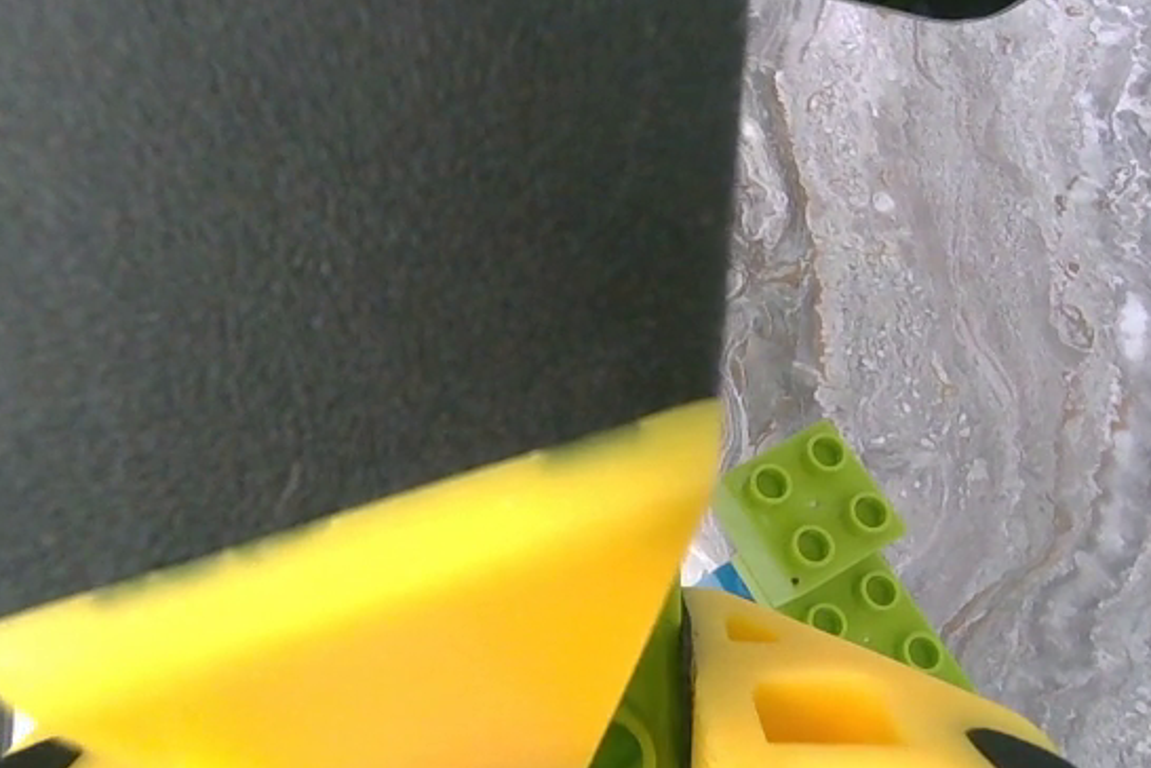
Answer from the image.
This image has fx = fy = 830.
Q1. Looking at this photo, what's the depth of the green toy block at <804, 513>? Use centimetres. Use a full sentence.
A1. The camera's distance to the green toy block at <804, 513> comes out to 19.0 cm.

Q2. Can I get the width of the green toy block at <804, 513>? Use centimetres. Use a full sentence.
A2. To grasp the green toy block at <804, 513>, the gripper must open about 3.6 cm.

